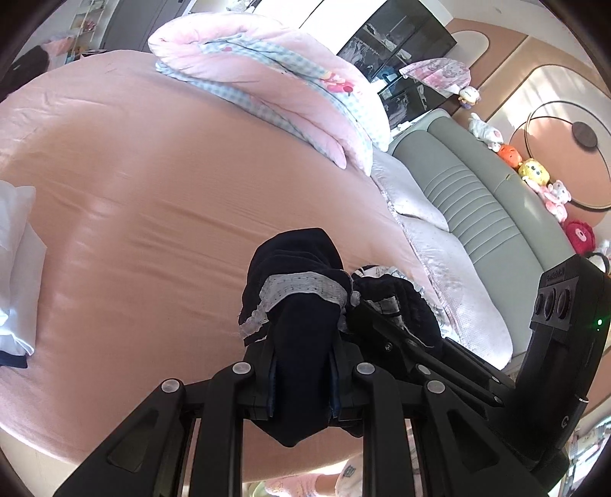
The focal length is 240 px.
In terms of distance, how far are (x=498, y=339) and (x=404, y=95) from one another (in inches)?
89.31

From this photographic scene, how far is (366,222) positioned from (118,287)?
1.886 ft

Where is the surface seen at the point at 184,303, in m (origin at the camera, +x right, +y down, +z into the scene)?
(-0.127, 0.045, 0.231)

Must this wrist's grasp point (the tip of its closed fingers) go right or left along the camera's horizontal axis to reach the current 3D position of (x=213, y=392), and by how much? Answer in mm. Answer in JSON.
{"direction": "left", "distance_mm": 28}

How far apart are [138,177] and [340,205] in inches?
18.27

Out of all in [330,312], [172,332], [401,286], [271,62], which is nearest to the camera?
[330,312]

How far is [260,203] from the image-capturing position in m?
0.41

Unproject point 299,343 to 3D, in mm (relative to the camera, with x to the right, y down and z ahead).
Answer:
(-1, 32, 90)

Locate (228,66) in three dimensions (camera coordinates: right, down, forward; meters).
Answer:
(-0.213, -0.572, 0.495)

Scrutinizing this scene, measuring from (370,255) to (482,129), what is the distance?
128.1 cm

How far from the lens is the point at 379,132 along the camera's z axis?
2.477ft

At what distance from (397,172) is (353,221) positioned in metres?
0.74

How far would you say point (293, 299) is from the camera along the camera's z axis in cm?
10.1

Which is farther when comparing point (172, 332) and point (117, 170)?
point (117, 170)

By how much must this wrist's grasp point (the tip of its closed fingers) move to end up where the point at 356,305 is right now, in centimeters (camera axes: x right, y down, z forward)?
(3.2, -1.0, 0.1)

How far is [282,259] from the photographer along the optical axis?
12.3 cm

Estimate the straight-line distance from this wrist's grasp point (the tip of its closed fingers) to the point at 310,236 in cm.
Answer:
4.9

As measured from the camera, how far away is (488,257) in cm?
81.2

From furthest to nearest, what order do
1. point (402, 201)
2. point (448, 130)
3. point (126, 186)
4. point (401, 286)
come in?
point (448, 130), point (402, 201), point (126, 186), point (401, 286)

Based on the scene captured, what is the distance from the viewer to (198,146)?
410 mm

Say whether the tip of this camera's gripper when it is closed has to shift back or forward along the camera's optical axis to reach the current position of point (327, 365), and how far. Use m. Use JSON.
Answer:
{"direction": "back", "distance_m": 0.043}

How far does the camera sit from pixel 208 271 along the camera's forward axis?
0.27 metres

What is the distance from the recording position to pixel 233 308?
263 millimetres

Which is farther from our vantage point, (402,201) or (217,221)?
(402,201)

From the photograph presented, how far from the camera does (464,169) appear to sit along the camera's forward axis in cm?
100.6

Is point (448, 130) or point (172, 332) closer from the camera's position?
point (172, 332)

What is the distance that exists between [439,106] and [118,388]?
2062 mm
